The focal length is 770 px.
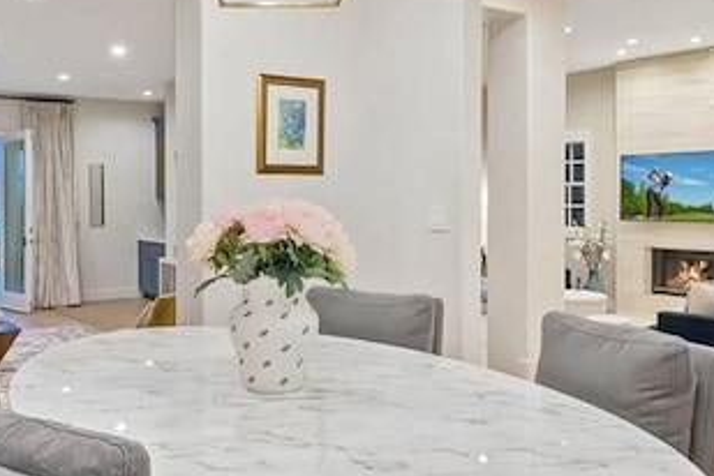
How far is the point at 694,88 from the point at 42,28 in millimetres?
6300

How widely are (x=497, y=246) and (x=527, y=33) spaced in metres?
1.37

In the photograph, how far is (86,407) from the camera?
1.66 meters

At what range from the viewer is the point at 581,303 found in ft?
20.7

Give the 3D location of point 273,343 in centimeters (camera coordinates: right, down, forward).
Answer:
(-20, 24, 178)

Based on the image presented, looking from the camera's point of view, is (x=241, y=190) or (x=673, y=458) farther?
(x=241, y=190)

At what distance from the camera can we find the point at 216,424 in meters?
1.57

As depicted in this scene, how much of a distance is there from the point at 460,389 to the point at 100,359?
101 centimetres

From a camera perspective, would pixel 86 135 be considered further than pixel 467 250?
Yes

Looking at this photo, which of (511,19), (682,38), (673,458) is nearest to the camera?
(673,458)

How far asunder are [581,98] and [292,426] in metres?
8.50

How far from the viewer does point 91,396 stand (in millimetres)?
1759

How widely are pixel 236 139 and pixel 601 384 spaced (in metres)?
2.19

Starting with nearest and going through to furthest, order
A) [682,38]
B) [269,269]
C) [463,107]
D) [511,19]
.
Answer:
[269,269] → [463,107] → [511,19] → [682,38]

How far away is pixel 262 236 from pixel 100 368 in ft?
2.21

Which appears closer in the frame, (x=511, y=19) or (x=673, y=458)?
(x=673, y=458)

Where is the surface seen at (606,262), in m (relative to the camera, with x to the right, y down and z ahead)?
(2.78, 0.26, 9.04)

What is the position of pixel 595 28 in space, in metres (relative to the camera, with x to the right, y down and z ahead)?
(2.10, -1.87, 7.03)

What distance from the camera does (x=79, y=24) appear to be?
5729 mm

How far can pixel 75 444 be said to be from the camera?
3.19 ft

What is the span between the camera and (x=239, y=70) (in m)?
3.57

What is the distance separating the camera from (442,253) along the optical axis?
143 inches

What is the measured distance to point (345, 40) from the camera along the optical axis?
3945mm
